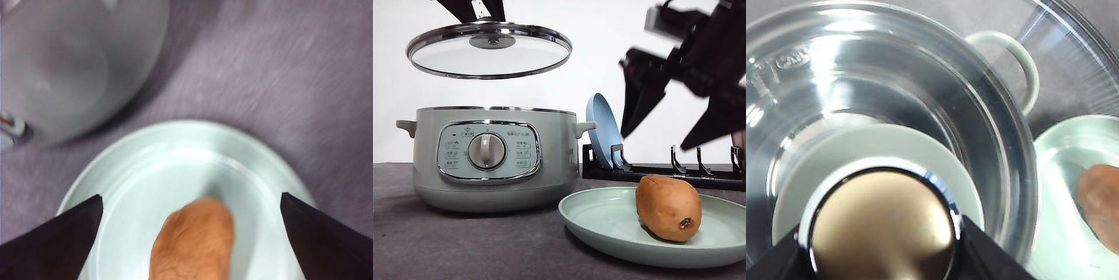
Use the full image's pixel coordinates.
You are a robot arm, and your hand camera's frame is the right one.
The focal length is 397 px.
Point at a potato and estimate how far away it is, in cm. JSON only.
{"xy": [1114, 207], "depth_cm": 38.7}
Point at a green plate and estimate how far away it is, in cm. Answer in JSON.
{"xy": [1067, 233], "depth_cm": 40.1}
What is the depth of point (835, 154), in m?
0.14
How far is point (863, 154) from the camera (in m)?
0.14
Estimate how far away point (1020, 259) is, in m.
0.26
